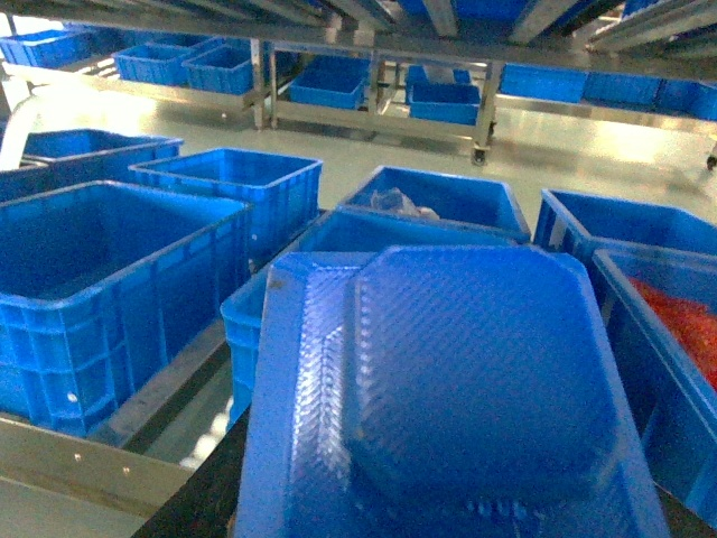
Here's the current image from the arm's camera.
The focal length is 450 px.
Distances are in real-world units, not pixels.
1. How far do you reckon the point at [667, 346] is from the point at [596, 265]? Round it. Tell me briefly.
approx 30cm
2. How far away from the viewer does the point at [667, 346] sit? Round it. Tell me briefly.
Somewhere near 45cm.
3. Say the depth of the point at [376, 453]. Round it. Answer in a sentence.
The camera is 7cm from the point at [376, 453].
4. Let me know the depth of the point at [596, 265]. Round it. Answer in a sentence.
It's roughly 72cm from the lens.
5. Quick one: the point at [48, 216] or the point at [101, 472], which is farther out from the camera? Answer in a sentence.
The point at [48, 216] is the more distant one.
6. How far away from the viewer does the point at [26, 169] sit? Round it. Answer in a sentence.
I'd say 85cm.
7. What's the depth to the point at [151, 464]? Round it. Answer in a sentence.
I'd estimate 46cm.
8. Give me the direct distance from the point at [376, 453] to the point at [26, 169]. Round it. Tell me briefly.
Around 104cm, point to point.
